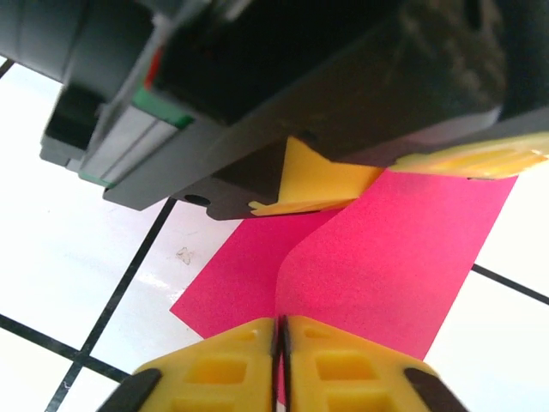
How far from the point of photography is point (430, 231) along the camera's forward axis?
15.7cm

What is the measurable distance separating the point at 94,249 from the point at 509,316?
183 millimetres

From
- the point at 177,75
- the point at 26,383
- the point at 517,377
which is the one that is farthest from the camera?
the point at 517,377

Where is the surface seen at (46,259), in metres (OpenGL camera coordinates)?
(-0.091, -0.020, -0.135)

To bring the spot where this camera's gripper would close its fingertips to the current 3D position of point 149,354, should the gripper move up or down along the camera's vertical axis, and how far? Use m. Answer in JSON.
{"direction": "down", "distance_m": 0.021}

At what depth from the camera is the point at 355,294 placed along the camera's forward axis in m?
0.14

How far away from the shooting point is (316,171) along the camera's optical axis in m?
0.08

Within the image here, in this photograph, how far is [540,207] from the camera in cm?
17.0

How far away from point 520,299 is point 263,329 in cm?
13.8

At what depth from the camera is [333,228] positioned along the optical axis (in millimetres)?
152

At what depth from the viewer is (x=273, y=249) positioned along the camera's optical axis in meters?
0.15

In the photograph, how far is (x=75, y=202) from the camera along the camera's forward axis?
0.14 meters

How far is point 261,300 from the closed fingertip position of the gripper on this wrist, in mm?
47

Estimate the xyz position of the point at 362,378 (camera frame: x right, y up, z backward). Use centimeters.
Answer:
(1.8, -3.5, -7.1)

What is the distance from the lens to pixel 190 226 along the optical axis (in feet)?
0.48

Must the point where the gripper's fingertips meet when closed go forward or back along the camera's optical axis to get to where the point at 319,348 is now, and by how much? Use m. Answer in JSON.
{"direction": "back", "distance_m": 0.022}

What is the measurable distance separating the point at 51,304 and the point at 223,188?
106mm

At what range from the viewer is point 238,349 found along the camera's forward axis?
0.07 m

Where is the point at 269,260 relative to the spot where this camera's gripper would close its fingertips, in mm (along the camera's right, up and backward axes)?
(-4, 13, -51)

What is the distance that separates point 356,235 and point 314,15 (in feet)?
0.43

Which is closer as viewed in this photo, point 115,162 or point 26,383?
point 115,162

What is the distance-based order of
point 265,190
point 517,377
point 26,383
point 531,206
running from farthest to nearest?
1. point 531,206
2. point 517,377
3. point 26,383
4. point 265,190

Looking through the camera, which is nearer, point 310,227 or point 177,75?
point 177,75

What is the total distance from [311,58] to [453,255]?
0.501 ft

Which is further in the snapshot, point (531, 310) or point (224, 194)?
point (531, 310)

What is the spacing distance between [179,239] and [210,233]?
0.01m

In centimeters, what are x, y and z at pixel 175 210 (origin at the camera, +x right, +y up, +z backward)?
(-4.3, 0.0, -14.7)
